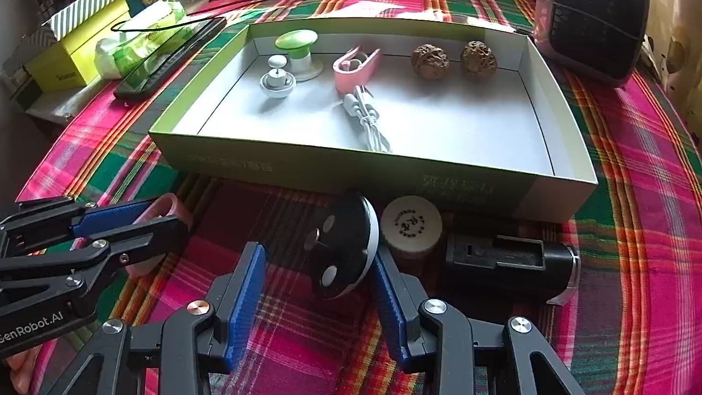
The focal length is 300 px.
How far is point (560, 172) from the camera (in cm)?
12.4
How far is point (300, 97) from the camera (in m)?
0.209
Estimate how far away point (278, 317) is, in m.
0.120
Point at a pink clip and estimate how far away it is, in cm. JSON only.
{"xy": [354, 68], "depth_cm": 20.8}
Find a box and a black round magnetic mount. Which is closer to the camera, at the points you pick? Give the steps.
Box: pixel (499, 146), depth ~ 15.2 cm
Black round magnetic mount: pixel (343, 240), depth ~ 11.0 cm
Compare the depths: 11.0 < 15.2
Closer: black round magnetic mount
